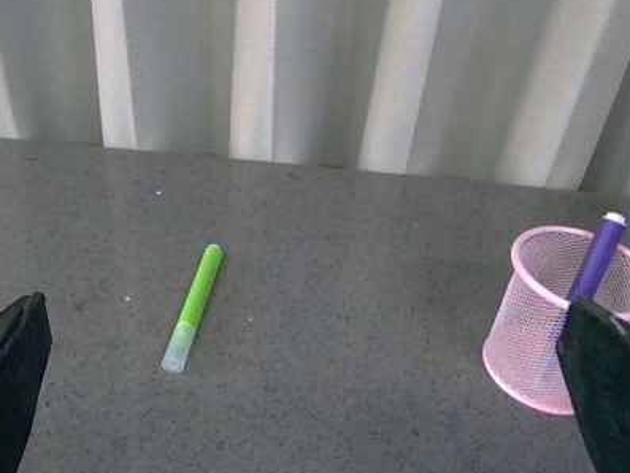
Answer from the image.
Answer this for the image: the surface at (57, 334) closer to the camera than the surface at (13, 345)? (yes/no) No.
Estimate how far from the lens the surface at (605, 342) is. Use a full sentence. In camera coordinates, the surface at (605, 342) has a depth of 9.5 cm.
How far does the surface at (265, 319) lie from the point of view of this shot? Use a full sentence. Seen from the camera, the surface at (265, 319) lies at a depth of 49.4 cm.
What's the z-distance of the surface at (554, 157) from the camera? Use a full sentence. The z-distance from the camera to the surface at (554, 157) is 69.0 cm.
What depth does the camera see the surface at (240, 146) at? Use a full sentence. From the viewpoint of this photo, the surface at (240, 146) is 69.1 cm away.
